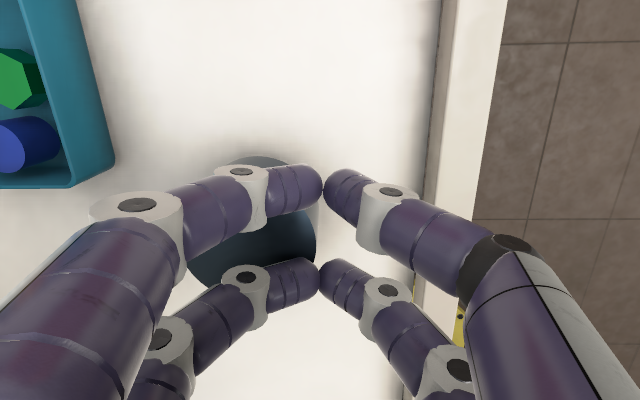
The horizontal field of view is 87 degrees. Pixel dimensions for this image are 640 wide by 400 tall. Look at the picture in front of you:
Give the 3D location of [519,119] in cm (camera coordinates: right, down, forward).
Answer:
(66.9, -27.0, 112.9)

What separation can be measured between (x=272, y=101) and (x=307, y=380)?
0.290 metres

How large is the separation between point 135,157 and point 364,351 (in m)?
0.281

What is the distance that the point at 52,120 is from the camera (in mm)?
263

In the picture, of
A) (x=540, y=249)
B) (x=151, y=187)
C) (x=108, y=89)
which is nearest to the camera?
(x=108, y=89)

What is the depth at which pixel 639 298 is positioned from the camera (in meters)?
1.375

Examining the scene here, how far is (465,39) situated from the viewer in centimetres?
20.7

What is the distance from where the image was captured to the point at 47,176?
0.252 m

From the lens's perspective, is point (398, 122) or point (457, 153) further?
point (398, 122)

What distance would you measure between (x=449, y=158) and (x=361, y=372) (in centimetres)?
24.7

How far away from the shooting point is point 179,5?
0.763ft

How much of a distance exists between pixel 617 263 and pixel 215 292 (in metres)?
1.688

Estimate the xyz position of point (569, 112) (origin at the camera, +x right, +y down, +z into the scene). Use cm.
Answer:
(82.6, -29.0, 111.5)

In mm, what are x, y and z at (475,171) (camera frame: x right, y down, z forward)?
(110, -20, 238)

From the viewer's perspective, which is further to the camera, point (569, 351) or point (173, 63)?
point (173, 63)

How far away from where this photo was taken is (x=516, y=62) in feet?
3.492

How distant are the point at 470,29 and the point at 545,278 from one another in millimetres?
171

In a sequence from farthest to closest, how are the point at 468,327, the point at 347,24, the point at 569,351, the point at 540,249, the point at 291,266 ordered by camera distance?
the point at 540,249, the point at 347,24, the point at 291,266, the point at 468,327, the point at 569,351

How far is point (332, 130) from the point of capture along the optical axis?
0.261 m

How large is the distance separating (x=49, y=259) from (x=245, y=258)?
0.135m

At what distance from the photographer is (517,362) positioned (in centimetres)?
7.0

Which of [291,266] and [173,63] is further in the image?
[173,63]

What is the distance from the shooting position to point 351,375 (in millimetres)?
357
